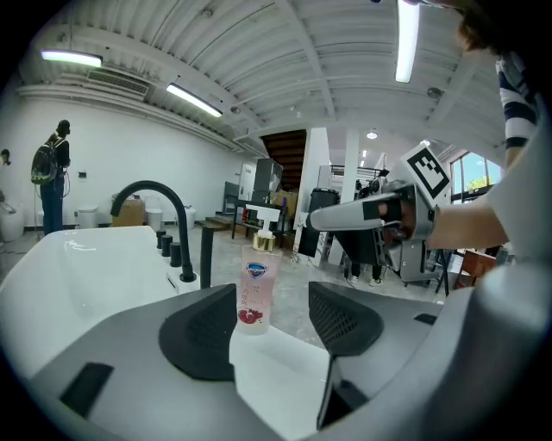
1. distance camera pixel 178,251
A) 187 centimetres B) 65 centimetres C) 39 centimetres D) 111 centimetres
C
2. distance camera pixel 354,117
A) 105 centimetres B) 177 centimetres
B
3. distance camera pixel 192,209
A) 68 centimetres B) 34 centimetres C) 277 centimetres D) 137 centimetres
C
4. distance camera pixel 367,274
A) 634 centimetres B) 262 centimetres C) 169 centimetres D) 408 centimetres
C
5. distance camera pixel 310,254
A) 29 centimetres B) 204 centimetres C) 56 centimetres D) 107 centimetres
B
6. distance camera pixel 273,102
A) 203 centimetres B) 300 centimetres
A
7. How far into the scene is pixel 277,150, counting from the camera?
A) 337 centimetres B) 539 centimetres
A
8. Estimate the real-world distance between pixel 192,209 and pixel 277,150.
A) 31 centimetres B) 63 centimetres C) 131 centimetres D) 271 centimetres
D
